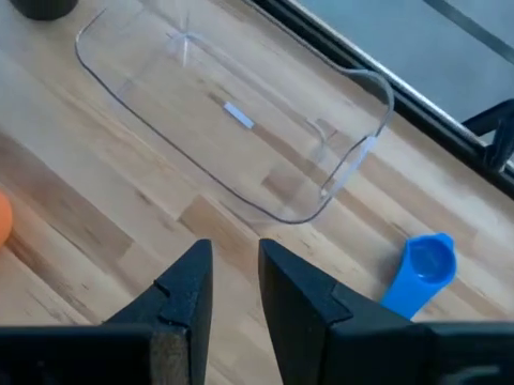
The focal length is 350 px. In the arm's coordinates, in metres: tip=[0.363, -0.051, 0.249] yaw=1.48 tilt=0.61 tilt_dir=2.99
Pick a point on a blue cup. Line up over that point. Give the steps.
Blue cup: at (420, 272)
Going straight down, the gripper lands at: (206, 272)
Offset right in the picture ≈ 0.229 m
Offset up in the picture ≈ 0.001 m
Picture right, in the arm's axes = (cos(yaw), sin(yaw)) = (cos(1.48), sin(1.48)) = (0.091, 0.996)
Picture up, in the arm's axes = (-sin(yaw), cos(yaw)) = (-0.996, 0.091)
Move = offset right × picture right + offset up × picture up = 0.229 × (0.091, 0.996) + 0.001 × (-0.996, 0.091) = (0.020, 0.228) m
Goal = tip + move = (0.363, -0.051) + (0.020, 0.228) = (0.383, 0.177) m
Length of the move = √(0.020² + 0.228²) = 0.229 m
Lined up before the move (within 0.02 m)? 0.229 ≥ 0.02, so no
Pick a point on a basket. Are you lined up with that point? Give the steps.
Basket: at (231, 118)
Going straight down, the gripper lands at: (206, 272)
Offset right in the picture ≈ 0.029 m
Offset up in the picture ≈ 0.175 m
Picture right, in the arm's axes = (cos(yaw), sin(yaw)) = (cos(1.48), sin(1.48)) = (0.091, 0.996)
Picture up, in the arm's axes = (-sin(yaw), cos(yaw)) = (-0.996, 0.091)
Move = offset right × picture right + offset up × picture up = 0.029 × (0.091, 0.996) + 0.175 × (-0.996, 0.091) = (-0.172, 0.045) m
Goal = tip + move = (0.363, -0.051) + (-0.172, 0.045) = (0.191, -0.006) m
Length of the move = √((-0.172)² + 0.045²) = 0.178 m
Lined up (within 0.02 m)? 0.178 ≥ 0.02, so no
